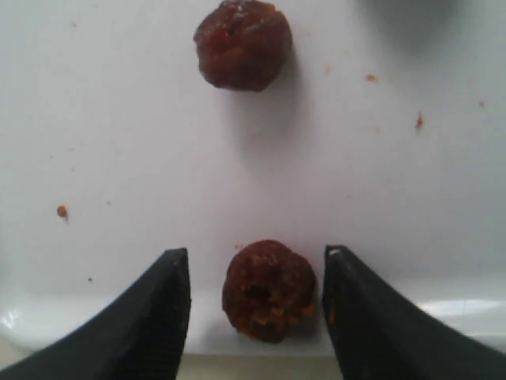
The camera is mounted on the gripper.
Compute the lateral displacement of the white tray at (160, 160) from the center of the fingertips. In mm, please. left by 35 mm
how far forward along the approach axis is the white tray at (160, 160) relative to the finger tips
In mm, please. 33 mm
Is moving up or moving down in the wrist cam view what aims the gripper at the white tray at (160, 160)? up
